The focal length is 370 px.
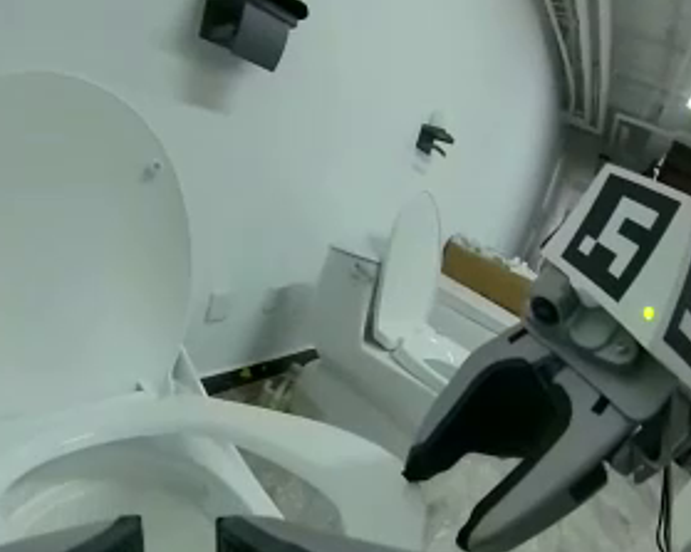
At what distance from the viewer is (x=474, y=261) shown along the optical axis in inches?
97.62

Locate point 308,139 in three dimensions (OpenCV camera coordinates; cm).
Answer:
(-9.0, -39.5, 110.6)

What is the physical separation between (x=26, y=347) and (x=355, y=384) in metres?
0.926

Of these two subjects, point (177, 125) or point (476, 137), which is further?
point (476, 137)

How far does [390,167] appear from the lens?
5.144 ft

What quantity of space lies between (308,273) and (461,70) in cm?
130.0

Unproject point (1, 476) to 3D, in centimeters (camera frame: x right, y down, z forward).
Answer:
(-31.1, 19.1, 21.7)

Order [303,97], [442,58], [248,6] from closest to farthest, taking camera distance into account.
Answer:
[248,6] → [303,97] → [442,58]

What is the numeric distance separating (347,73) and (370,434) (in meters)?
1.075

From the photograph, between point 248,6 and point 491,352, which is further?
point 248,6

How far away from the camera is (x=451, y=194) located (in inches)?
89.43

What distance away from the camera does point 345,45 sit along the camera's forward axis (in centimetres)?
110.4

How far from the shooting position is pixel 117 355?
1.313ft

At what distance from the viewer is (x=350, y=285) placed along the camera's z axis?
1.090 metres

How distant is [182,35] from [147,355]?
0.653 m

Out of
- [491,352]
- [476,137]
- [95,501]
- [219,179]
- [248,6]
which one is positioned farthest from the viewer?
[476,137]

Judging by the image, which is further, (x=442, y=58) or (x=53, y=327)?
(x=442, y=58)

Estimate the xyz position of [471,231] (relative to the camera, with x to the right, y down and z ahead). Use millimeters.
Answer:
(911, -324, 2913)

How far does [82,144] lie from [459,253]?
7.879 feet

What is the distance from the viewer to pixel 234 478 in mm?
393

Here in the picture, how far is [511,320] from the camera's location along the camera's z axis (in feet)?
6.227

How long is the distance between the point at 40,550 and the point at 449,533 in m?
1.293

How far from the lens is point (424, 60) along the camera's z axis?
1.525 metres
